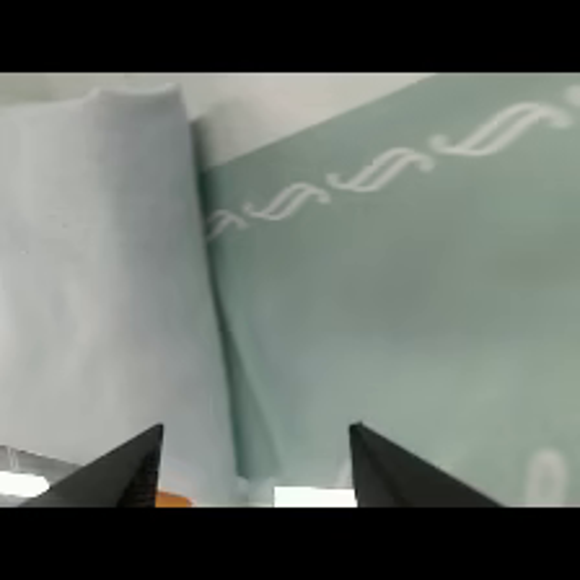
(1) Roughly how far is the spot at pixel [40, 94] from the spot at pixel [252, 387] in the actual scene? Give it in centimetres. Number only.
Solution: 15.0
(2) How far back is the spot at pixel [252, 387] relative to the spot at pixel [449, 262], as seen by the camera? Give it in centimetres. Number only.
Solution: 6.3
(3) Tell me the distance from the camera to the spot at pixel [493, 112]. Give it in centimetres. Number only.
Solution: 15.1
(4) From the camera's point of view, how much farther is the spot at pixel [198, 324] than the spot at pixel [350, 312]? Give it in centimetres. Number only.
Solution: 4.2
